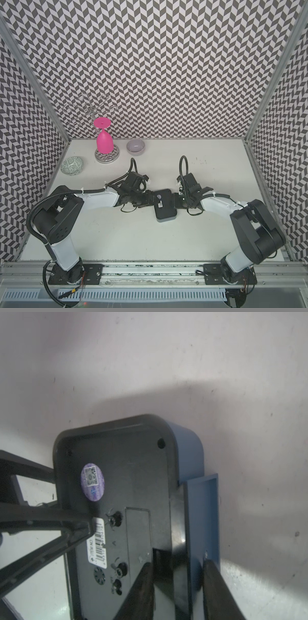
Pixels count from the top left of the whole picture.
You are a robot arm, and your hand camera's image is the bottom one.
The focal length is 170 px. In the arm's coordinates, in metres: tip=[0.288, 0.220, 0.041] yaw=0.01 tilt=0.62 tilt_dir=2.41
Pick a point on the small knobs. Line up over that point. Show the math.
Small knobs: at (121, 569)
Spot straight below the gripper: (161, 568)
Gap right in the image: about -0.025 m
Gap up in the image: about -0.006 m
Image right, in the arm's axes = (cos(yaw), sin(yaw)) = (cos(0.01), sin(0.01)) = (1.000, 0.010)
Image up, in the arm's axes = (-sin(yaw), cos(yaw)) = (-0.010, 1.000)
Move = gap right * image right + gap up * image up = -0.025 * (1.000, 0.010) + (-0.006) * (-0.010, 1.000) = (-0.025, -0.006) m
New position = tip + move = (0.288, 0.220) + (-0.025, -0.006) = (0.263, 0.214) m
Length of the move = sqrt((-0.025)^2 + (-0.006)^2) = 0.026 m
Already lined up (within 0.02 m)? 0.026 >= 0.02, so no
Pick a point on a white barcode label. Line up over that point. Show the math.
White barcode label: at (99, 546)
Spot straight below the gripper: (161, 568)
Gap right in the image: about -0.047 m
Gap up in the image: about 0.000 m
Image right, in the arm's axes = (cos(yaw), sin(yaw)) = (cos(0.01), sin(0.01)) = (1.000, 0.010)
Image up, in the arm's axes = (-sin(yaw), cos(yaw)) = (-0.010, 1.000)
Move = gap right * image right + gap up * image up = -0.047 * (1.000, 0.010) + 0.000 * (-0.010, 1.000) = (-0.047, 0.000) m
New position = tip + move = (0.288, 0.220) + (-0.047, 0.000) = (0.241, 0.220) m
Length of the move = sqrt((-0.047)^2 + 0.000^2) = 0.047 m
Already lined up (within 0.02 m)? 0.047 >= 0.02, so no
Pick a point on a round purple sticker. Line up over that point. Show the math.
Round purple sticker: at (93, 482)
Spot straight below the gripper: (161, 568)
Gap right in the image: about -0.050 m
Gap up in the image: about 0.040 m
Image right, in the arm's axes = (cos(yaw), sin(yaw)) = (cos(0.01), sin(0.01)) = (1.000, 0.010)
Image up, in the arm's axes = (-sin(yaw), cos(yaw)) = (-0.010, 1.000)
Move = gap right * image right + gap up * image up = -0.050 * (1.000, 0.010) + 0.040 * (-0.010, 1.000) = (-0.050, 0.040) m
New position = tip + move = (0.288, 0.220) + (-0.050, 0.040) = (0.238, 0.260) m
Length of the move = sqrt((-0.050)^2 + 0.040^2) = 0.064 m
Already lined up (within 0.02 m)? 0.064 >= 0.02, so no
